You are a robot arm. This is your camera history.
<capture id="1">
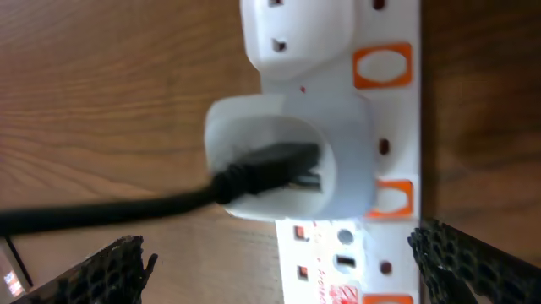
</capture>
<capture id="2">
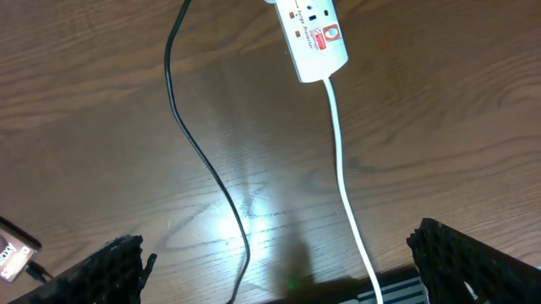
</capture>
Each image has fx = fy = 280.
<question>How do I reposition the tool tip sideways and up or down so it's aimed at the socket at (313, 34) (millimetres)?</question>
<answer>right 52 mm, up 62 mm</answer>
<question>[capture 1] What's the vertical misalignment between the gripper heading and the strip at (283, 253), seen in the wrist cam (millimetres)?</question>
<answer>down 40 mm</answer>
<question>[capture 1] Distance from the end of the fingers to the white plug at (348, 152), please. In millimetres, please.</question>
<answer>43 mm</answer>
